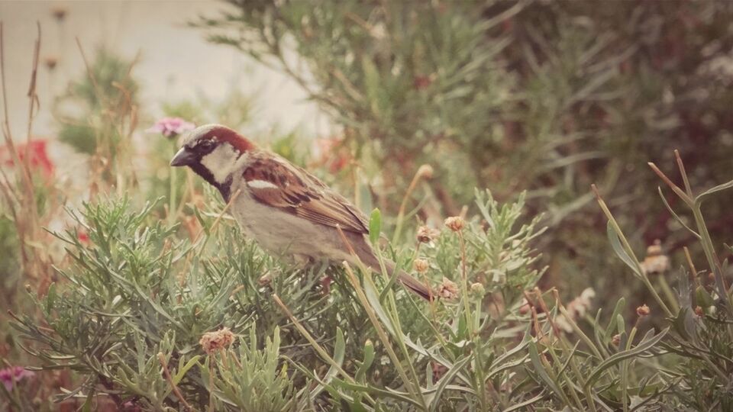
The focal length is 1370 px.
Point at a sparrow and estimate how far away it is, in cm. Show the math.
Location: (282, 202)
Edge pixels: (184, 138), (431, 298)
Size in the image = √((431 − 184)² + (298 − 138)²) = 294 px
Real size ≈ 14.9 cm
Depth = focal length × real size / size in the image = 1370 × 14.9 / 294 = 69.4 cm
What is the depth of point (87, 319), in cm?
58.7
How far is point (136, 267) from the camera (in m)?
0.584
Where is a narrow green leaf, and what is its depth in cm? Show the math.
Location: (624, 355)
Edge pixels: (583, 384), (669, 329)
Size in the image = √((669 − 583)² + (384 − 329)²) = 102 px
Real size ≈ 4.0 cm
Depth = focal length × real size / size in the image = 1370 × 4.0 / 102 = 53.7 cm
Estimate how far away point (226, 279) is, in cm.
59.0
